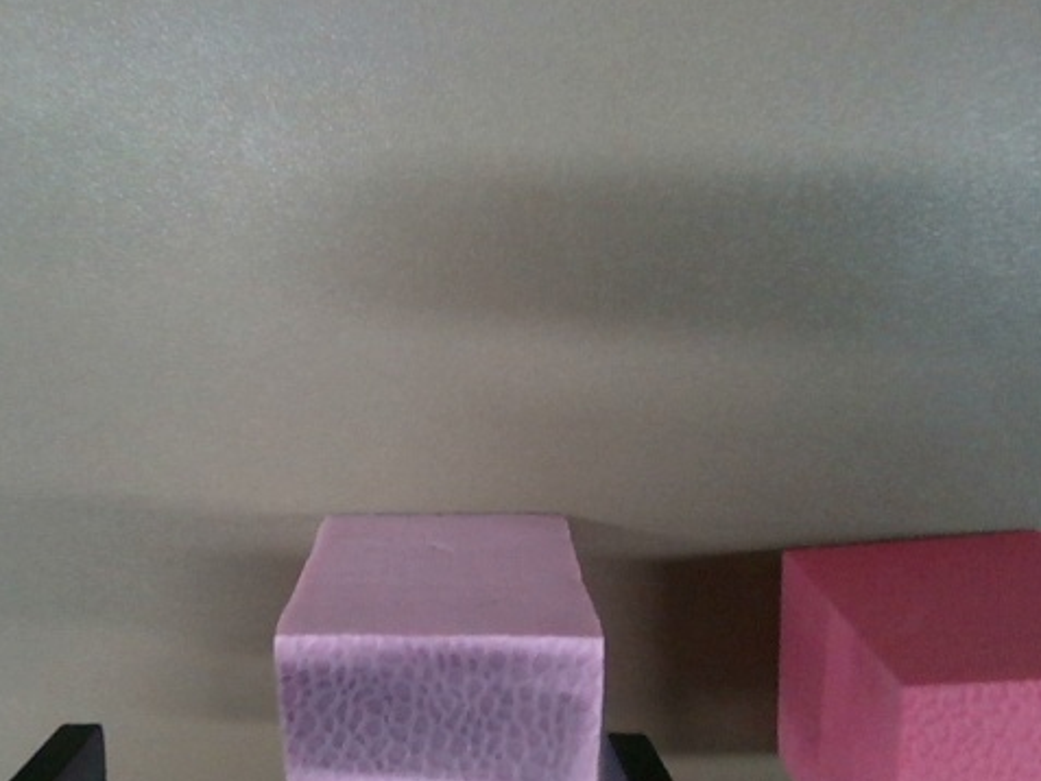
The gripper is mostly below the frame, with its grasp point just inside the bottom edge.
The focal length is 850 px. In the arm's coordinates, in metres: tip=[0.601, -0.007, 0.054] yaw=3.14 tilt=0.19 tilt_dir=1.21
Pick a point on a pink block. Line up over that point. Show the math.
Pink block: at (444, 710)
Going straight down, the gripper lands at: (355, 774)
Error right in the image ≈ 0.018 m
Error up in the image ≈ 0.019 m
Image right, in the arm's axes = (cos(yaw), sin(yaw)) = (cos(3.14), sin(3.14)) = (-1.000, 0.002)
Image up, in the arm's axes = (-sin(yaw), cos(yaw)) = (-0.002, -1.000)
Move = error right · image right + error up · image up = 0.018 · (-1.000, 0.002) + 0.019 · (-0.002, -1.000) = (-0.018, -0.019) m
Target = tip + move = (0.601, -0.007) + (-0.018, -0.019) = (0.583, -0.026) m
Distance to move = √((-0.018)² + (-0.019)²) = 0.026 m
Lined up before moving (within 0.02 m)? 0.026 ≥ 0.02, so no
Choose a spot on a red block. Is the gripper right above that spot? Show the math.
Red block: at (948, 718)
Going straight down, the gripper lands at: (355, 774)
Error right in the image ≈ 0.110 m
Error up in the image ≈ 0.014 m
Image right, in the arm's axes = (cos(yaw), sin(yaw)) = (cos(3.14), sin(3.14)) = (-1.000, 0.002)
Image up, in the arm's axes = (-sin(yaw), cos(yaw)) = (-0.002, -1.000)
Move = error right · image right + error up · image up = 0.110 · (-1.000, 0.002) + 0.014 · (-0.002, -1.000) = (-0.110, -0.014) m
Target = tip + move = (0.601, -0.007) + (-0.110, -0.014) = (0.491, -0.021) m
Distance to move = √((-0.110)² + (-0.014)²) = 0.111 m
Lined up (within 0.02 m)? 0.111 ≥ 0.02, so no
